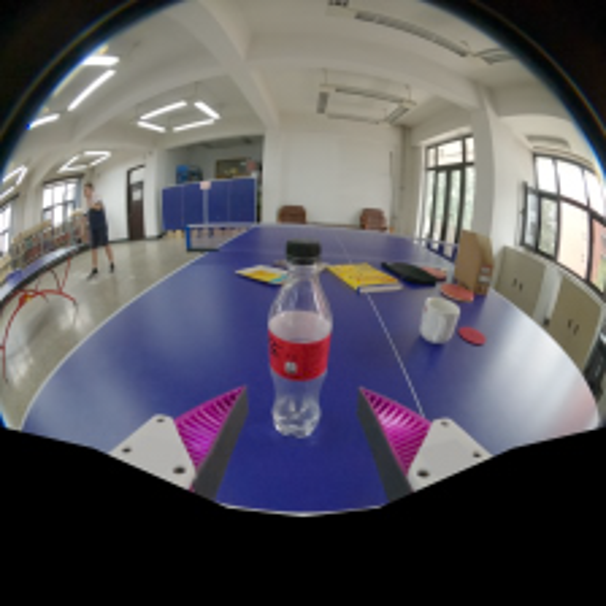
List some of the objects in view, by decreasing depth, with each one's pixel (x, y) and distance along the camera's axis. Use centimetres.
brown chair: [371, 217]; 573.8 cm
brown chair: [296, 215]; 566.8 cm
table tennis net: [198, 236]; 124.1 cm
yellow book: [361, 277]; 85.2 cm
yellow book: [266, 274]; 84.4 cm
cardboard box: [474, 263]; 83.2 cm
red round coaster: [453, 290]; 81.2 cm
red round coaster: [474, 336]; 50.4 cm
white mug: [439, 315]; 44.9 cm
clear plastic bottle: [301, 317]; 20.0 cm

